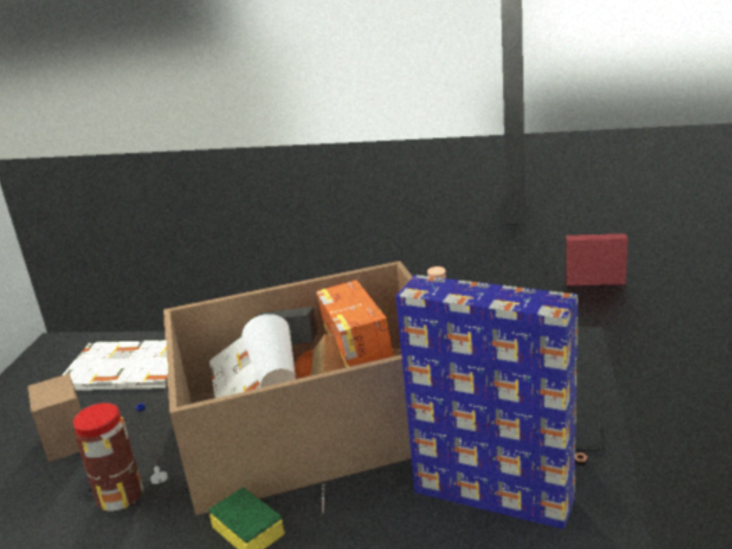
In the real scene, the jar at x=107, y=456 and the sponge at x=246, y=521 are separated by 212 mm, point to point.
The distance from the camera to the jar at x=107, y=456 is 1048 mm.
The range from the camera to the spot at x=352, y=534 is 1003 mm.
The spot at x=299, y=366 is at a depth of 1247 mm.
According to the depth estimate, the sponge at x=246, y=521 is 999 mm from the camera.
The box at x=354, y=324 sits 1125 mm from the camera.
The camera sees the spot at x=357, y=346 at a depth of 1126 mm.
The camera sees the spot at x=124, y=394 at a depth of 1361 mm.
